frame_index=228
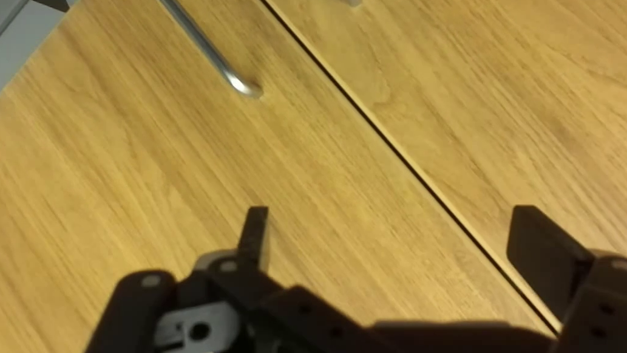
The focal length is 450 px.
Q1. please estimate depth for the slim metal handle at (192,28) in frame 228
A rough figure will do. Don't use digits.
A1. Twenty-four centimetres

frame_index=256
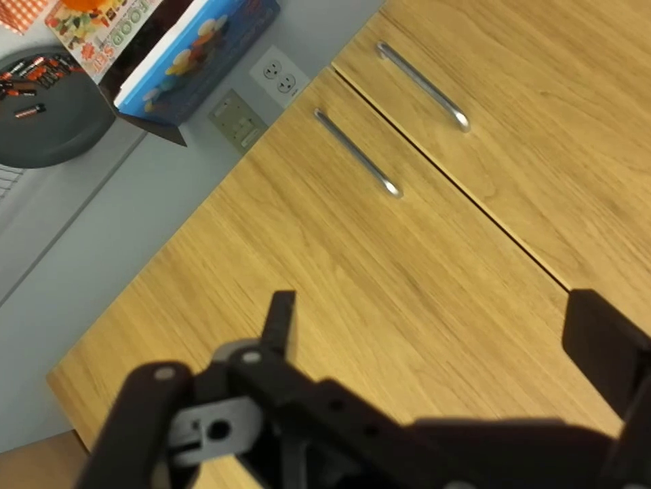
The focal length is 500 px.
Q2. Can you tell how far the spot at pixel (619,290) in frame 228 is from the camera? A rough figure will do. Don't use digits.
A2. Ten centimetres

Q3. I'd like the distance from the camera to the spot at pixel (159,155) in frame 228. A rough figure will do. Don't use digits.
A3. Twenty-nine centimetres

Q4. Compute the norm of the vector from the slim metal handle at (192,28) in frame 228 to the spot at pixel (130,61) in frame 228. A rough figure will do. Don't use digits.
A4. Seven centimetres

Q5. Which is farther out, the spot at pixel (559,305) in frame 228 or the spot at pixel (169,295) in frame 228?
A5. The spot at pixel (559,305) in frame 228

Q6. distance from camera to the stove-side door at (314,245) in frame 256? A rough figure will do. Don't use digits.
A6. Forty-six centimetres

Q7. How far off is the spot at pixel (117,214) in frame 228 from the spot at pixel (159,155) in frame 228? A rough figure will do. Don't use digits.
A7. Five centimetres

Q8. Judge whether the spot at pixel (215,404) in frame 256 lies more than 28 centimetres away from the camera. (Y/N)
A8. N

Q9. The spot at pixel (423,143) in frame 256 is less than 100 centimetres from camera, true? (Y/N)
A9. Y

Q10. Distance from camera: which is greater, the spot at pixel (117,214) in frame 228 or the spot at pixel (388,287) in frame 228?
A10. The spot at pixel (117,214) in frame 228

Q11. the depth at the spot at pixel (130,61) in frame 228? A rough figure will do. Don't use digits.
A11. Twenty-nine centimetres

